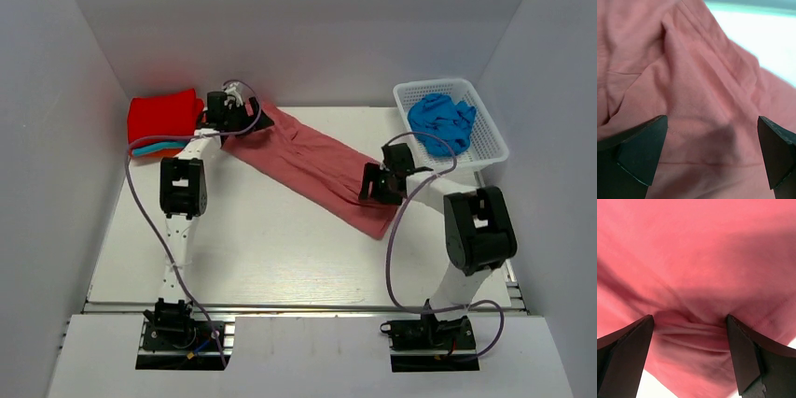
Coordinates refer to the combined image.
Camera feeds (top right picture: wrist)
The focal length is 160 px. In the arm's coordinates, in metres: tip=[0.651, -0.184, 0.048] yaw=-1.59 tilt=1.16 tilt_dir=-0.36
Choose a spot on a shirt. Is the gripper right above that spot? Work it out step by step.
Shirt: at (711, 74)
Where the gripper would land: (698, 120)
Error right in the picture ≈ 0.020 m
Error up in the picture ≈ 0.053 m
Picture right, in the arm's axes = (cos(yaw), sin(yaw)) = (cos(-1.59), sin(-1.59)) = (-0.019, -1.000)
Picture up, in the arm's axes = (-sin(yaw), cos(yaw)) = (1.000, -0.019)
Move = error right × picture right + error up × picture up = 0.020 × (-0.019, -1.000) + 0.053 × (1.000, -0.019) = (0.053, -0.021) m
Target = tip + move = (0.651, -0.184) + (0.053, -0.021) = (0.704, -0.205) m
Length of the move = √(0.053² + (-0.021)²) = 0.057 m
Lined up (within 0.02 m)? 0.057 ≥ 0.02, so no
